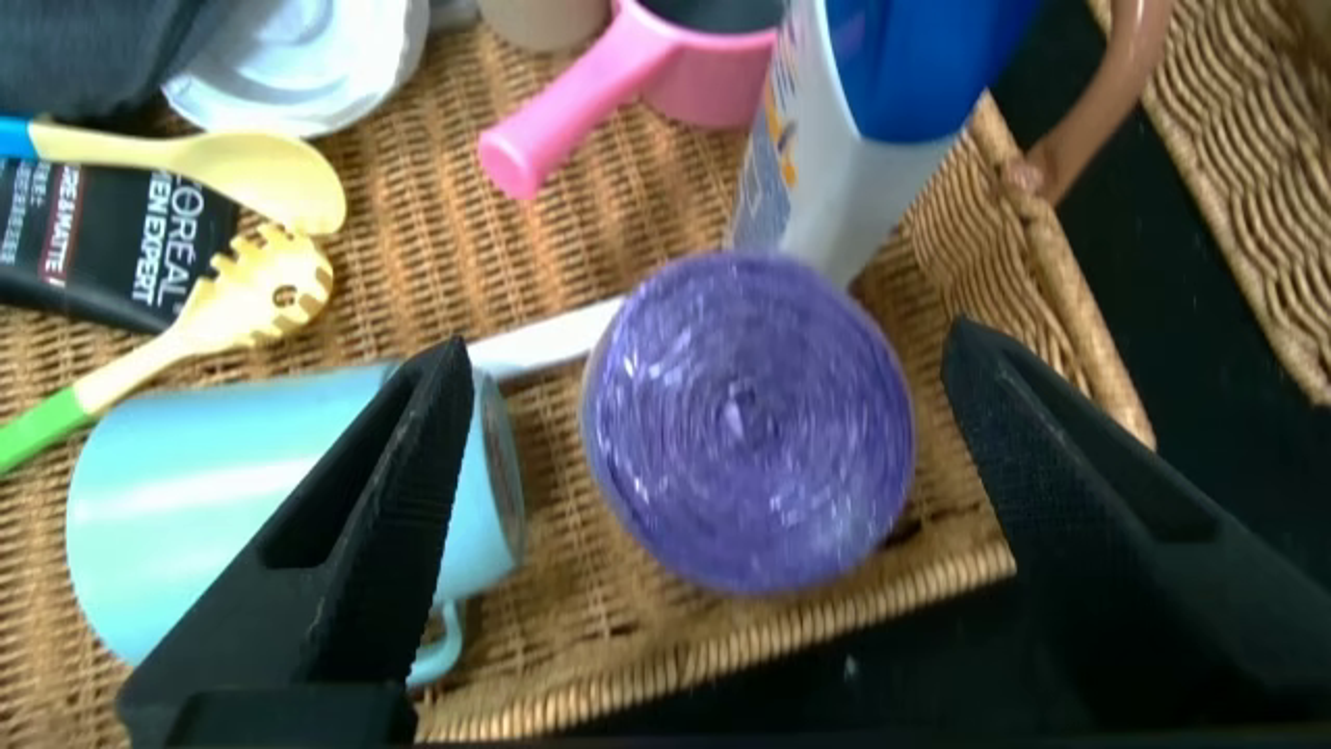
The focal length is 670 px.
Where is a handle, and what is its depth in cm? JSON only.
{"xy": [533, 138], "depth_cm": 19.2}
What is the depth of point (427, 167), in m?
0.27
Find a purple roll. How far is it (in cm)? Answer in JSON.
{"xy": [751, 427], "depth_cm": 12.6}
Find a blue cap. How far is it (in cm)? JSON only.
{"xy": [922, 50], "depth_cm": 10.6}
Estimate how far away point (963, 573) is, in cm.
17.1
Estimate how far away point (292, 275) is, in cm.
24.7
